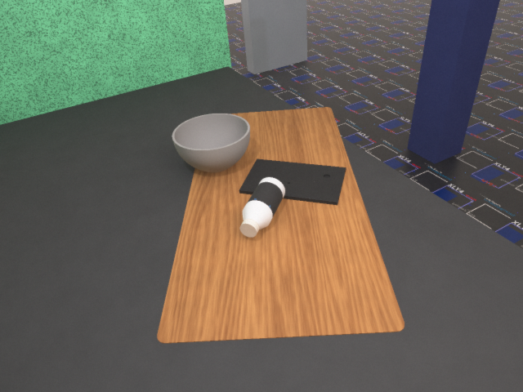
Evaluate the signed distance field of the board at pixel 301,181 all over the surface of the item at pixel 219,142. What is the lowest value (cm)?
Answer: ~3.0 centimetres
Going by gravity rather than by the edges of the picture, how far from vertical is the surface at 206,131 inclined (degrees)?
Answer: ~22°
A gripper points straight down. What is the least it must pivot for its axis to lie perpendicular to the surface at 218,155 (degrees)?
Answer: ~82°
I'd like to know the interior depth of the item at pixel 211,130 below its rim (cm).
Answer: ~8.0 centimetres
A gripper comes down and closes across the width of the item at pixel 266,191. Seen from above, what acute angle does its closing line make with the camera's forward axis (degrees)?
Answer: ~70°
